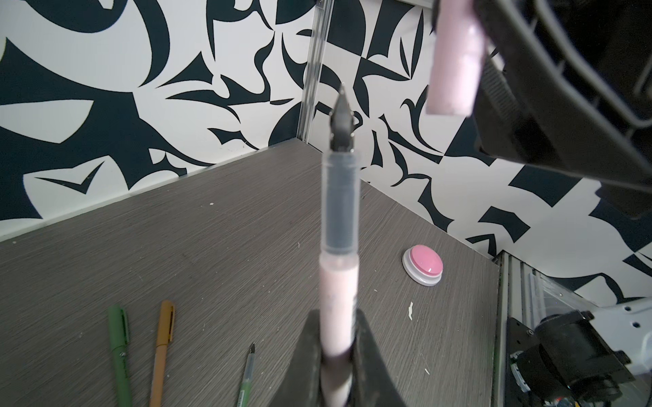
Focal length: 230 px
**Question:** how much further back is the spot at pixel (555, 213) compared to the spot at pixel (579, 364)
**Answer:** 9.4 inches.

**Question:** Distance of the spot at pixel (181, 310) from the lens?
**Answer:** 13.2 inches.

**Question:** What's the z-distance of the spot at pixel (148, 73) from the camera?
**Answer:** 16.8 inches.

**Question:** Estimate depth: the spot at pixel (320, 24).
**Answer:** 26.5 inches.

